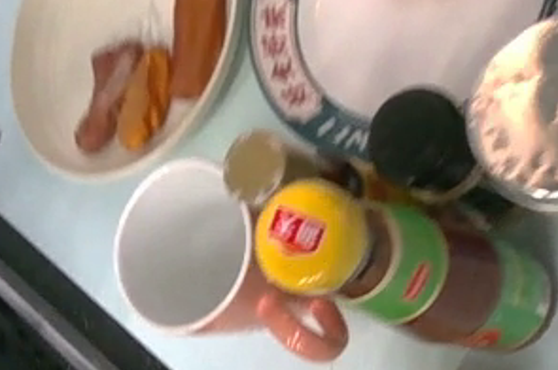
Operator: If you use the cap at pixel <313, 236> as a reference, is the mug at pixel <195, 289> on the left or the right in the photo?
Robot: left
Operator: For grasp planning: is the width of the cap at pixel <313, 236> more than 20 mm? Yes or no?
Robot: Yes
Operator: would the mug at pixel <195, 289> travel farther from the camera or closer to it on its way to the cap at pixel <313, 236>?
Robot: closer
